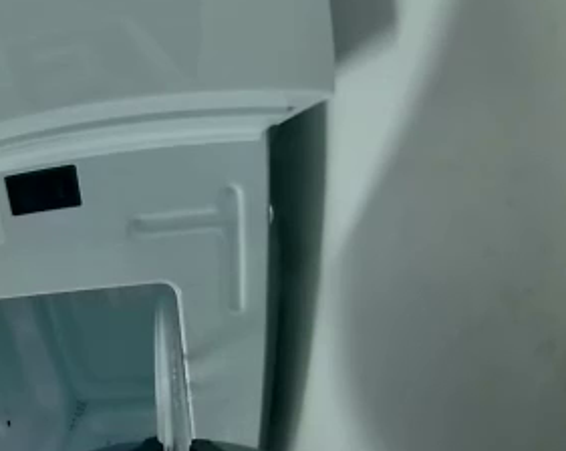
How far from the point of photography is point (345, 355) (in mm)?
93

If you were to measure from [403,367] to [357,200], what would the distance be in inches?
1.74

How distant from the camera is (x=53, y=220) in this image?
71 mm

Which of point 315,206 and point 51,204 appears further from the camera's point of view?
point 315,206

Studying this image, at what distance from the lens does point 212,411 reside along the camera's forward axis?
0.329ft

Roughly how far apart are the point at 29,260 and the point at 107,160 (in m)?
0.040

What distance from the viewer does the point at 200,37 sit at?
0.161 ft

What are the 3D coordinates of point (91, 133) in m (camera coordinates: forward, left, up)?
(0.061, 0.041, 0.023)

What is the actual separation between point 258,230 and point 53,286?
0.218ft

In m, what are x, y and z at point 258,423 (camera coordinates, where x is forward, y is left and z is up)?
(0.108, 0.005, -0.080)

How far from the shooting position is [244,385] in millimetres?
102

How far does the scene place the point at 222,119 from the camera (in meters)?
0.070

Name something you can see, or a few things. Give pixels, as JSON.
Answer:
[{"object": "plate", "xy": [176, 395]}]

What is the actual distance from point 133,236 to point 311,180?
6.0cm

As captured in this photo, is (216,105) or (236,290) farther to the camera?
(236,290)

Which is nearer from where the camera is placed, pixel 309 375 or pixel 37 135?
pixel 37 135

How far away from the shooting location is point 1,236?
6.5 centimetres

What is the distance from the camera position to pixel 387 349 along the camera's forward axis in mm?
77
